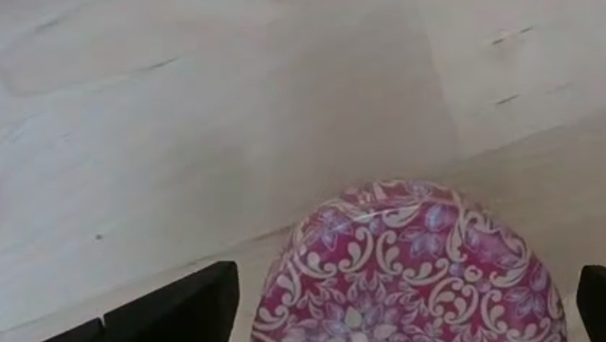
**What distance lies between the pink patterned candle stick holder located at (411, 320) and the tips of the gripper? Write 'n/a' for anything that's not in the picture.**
Right now, the pink patterned candle stick holder located at (411, 320) is 2.5 cm from the gripper tips.

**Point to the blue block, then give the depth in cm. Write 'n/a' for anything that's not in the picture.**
n/a

